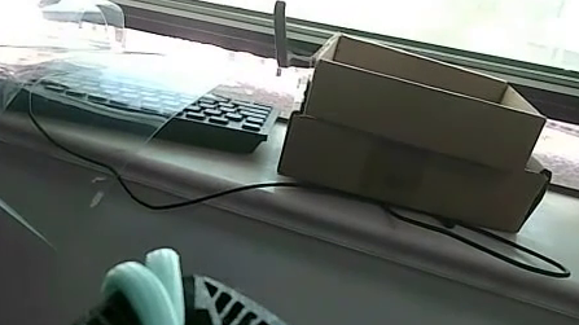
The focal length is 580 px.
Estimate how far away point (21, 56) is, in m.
0.60
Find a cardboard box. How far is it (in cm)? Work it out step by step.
Position in the image: (422, 102)
Edge pixels: (315, 72), (538, 136)
Size in pixels = sqrt((538 - 315)**2 + (136 - 72)**2) = 232 px
True size ~ 15.5 cm
Distance from the camera = focal length * true size / size in pixels = 580 * 15.5 / 232 = 38.8 cm
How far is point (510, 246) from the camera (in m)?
0.42
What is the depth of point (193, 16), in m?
1.00
